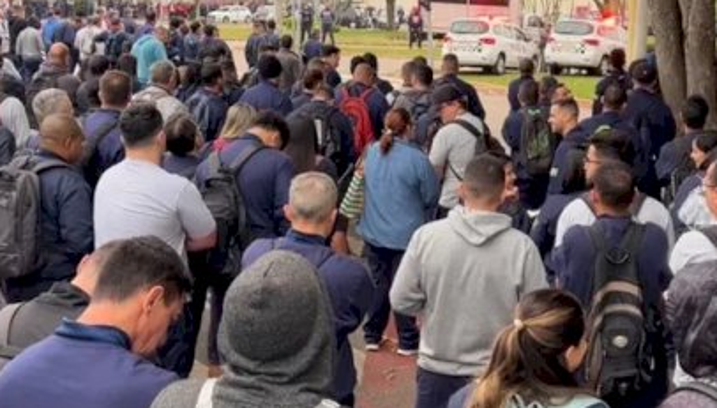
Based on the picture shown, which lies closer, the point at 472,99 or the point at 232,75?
the point at 472,99

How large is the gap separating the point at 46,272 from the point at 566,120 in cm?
420

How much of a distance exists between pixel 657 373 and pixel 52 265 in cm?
302

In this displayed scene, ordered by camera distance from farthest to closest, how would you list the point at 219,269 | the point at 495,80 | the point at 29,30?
the point at 495,80, the point at 29,30, the point at 219,269

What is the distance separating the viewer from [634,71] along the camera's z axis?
34.3 feet

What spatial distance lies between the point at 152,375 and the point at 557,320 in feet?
3.59

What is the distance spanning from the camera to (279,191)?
265 inches

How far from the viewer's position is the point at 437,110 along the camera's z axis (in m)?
8.95

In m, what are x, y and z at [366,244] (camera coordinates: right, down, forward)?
(0.06, 0.28, 7.90)

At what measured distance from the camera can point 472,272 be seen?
4767 mm

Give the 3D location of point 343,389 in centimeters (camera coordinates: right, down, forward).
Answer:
(-6, 80, 503)

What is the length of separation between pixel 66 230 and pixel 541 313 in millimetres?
3306

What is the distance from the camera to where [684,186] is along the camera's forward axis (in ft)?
21.6

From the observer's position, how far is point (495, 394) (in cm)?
309

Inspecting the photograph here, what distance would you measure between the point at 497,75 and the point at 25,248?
2717cm

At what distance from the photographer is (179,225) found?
5.71 metres

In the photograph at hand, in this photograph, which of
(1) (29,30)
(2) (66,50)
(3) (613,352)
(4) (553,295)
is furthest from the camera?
(1) (29,30)

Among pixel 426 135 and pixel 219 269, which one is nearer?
pixel 219 269

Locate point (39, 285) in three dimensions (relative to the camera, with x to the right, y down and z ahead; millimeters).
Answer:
(-1587, 402, 5921)

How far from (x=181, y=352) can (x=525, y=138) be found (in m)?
4.13

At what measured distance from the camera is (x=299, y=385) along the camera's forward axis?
2660 mm

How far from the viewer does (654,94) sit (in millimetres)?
10124

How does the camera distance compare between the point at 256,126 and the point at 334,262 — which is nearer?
the point at 334,262
